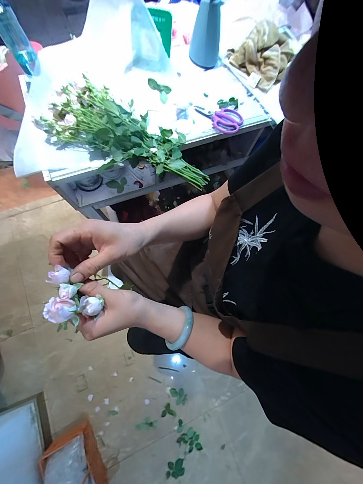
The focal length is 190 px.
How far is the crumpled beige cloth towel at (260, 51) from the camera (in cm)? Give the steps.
Edges: (287, 32), (247, 75)
Actual span ≈ 19.6 cm
Span in the image = sqrt((287 - 247)^2 + (75 - 32)^2) = 59 px
Depth = focal length * actual span / span in the image = 190 * 19.6 / 59 = 63.1 cm
